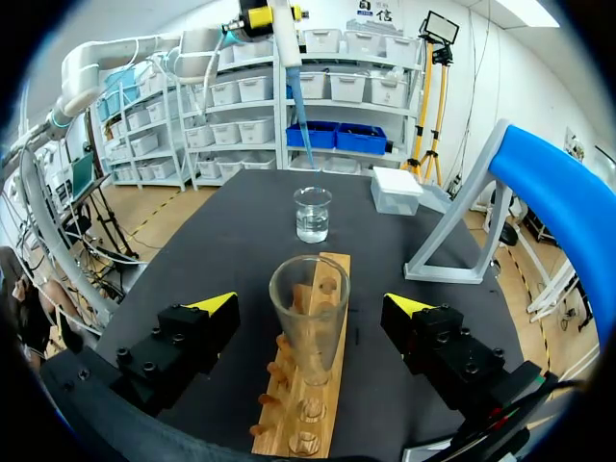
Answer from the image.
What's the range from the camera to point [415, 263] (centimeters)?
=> About 28.6 centimeters.
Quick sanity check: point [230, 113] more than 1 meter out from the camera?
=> Yes
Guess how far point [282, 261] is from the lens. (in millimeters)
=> The depth is 334 millimeters.
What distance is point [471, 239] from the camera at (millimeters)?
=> The camera is 371 millimeters from point [471, 239].
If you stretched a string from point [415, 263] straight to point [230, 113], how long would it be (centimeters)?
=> Around 253.6 centimeters, point to point.
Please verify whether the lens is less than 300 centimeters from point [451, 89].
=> Yes
